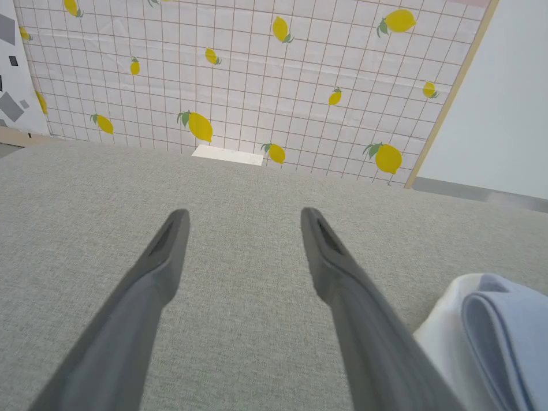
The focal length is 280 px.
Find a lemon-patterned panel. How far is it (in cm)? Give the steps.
Position in the image: (240, 74)
Endpoints: (41, 93), (450, 93)
Apparent size = 450 - 41 = 409 px
Real size ≈ 125.7 cm
Depth = focal length × real size / apparent size = 280 × 125.7 / 409 = 86.1 cm
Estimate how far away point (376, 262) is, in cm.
25.0
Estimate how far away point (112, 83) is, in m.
0.884
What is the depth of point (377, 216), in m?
0.316
